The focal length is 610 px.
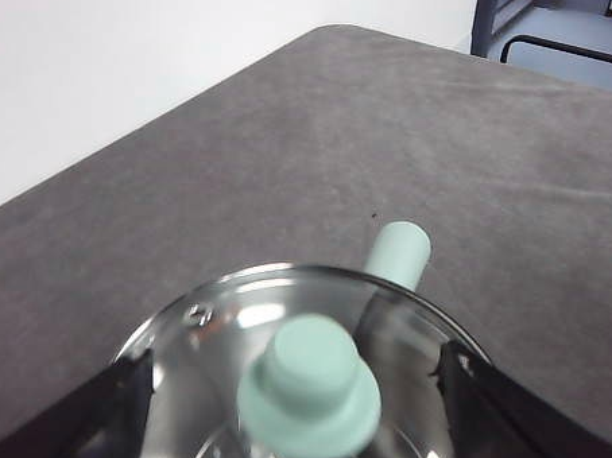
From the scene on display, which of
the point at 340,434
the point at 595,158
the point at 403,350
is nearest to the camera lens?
the point at 340,434

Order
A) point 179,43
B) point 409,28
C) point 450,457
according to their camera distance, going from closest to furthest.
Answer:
point 450,457 < point 179,43 < point 409,28

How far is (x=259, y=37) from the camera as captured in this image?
79.0cm

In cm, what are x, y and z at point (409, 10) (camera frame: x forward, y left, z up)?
(112.6, -19.0, 40.4)

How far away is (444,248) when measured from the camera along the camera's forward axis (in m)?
0.522

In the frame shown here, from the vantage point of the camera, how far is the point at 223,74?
2.489 ft

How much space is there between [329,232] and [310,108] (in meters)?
0.222

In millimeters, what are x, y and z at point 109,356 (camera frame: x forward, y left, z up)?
(430, 138, -89)

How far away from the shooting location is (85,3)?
1.833ft

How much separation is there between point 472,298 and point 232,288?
0.830 ft

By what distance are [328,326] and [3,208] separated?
1.491 feet

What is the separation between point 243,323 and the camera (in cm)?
27.9

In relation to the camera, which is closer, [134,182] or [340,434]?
[340,434]

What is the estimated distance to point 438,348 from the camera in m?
0.268

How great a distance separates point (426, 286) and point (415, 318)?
8.55 inches

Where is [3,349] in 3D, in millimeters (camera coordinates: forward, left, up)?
(435, 215, -86)

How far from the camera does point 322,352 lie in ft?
0.658

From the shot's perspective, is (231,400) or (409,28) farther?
(409,28)

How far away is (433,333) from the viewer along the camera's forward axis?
10.65 inches

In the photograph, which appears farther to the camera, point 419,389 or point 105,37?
point 105,37

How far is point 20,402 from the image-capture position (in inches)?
15.79

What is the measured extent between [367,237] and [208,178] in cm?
17.2

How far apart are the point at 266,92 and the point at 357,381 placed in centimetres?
57.6
